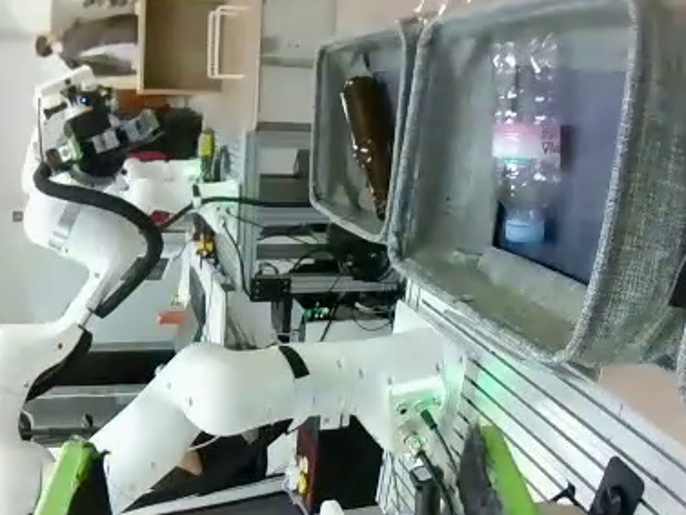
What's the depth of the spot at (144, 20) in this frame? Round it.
About 2.43 metres from the camera.
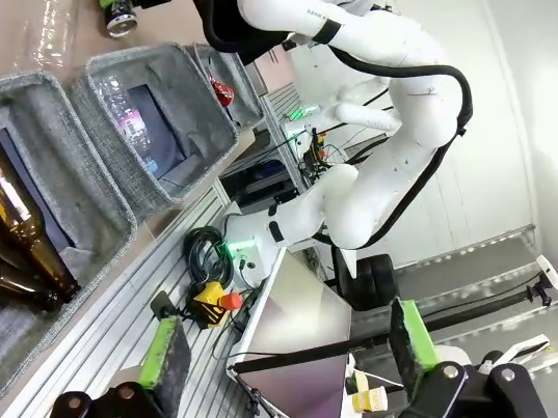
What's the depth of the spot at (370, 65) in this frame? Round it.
About 0.52 metres from the camera.
